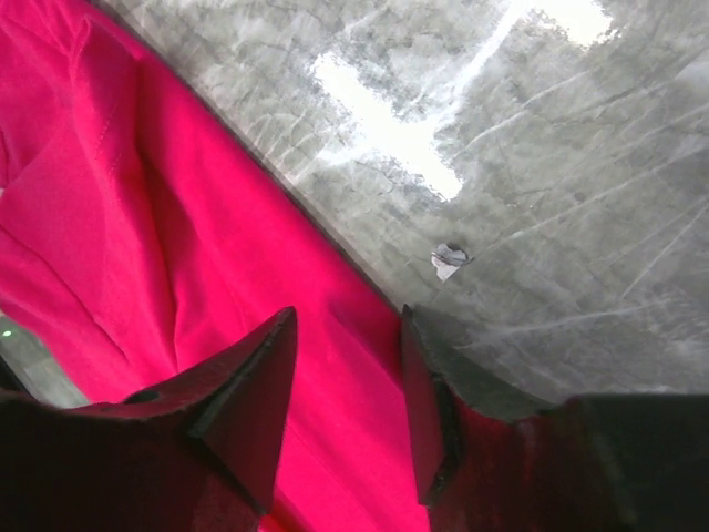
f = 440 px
How much reach is still needed along the approach axis to get level with the red fabric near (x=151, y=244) (millimetres)? No need to be exact. Just the number.
38

Would you say the red fabric is left or right of the gripper?
left

